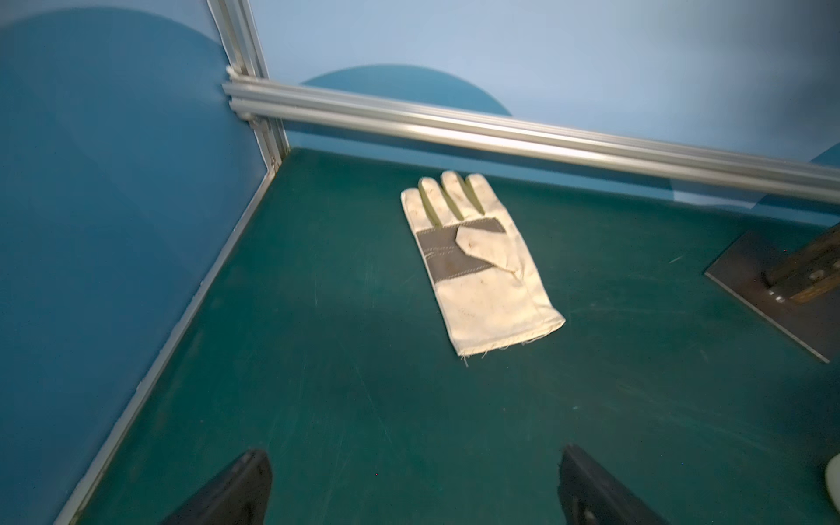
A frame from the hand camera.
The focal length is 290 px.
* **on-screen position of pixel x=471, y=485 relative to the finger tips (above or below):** below
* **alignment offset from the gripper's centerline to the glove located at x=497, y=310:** right 9cm and down 8cm
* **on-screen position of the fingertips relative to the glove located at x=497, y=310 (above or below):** below
